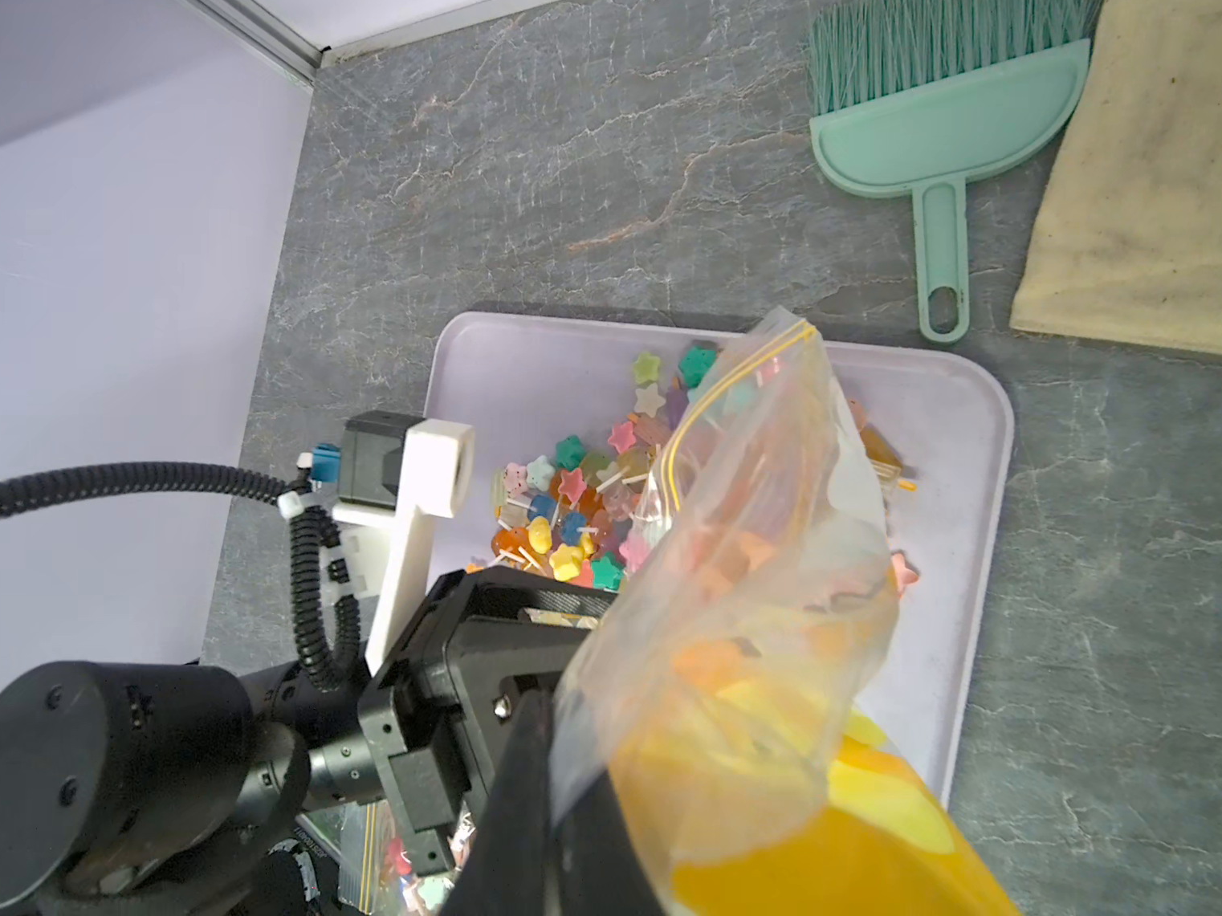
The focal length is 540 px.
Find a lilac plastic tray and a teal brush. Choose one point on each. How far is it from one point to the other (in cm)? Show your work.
Lilac plastic tray: pixel (934, 399), depth ≈ 27.7 cm
Teal brush: pixel (950, 61), depth ≈ 28.9 cm
Difference in the image plane ≈ 17.0 cm
Depth difference = 28.9 - 27.7 = 1.2 cm
Straight-line distance = sqrt(difference in the image plane^2 + depth difference^2) = sqrt(17.0^2 + 1.2^2) = 17.0 cm
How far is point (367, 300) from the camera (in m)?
0.530
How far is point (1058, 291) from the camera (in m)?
0.256
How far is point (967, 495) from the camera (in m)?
0.267
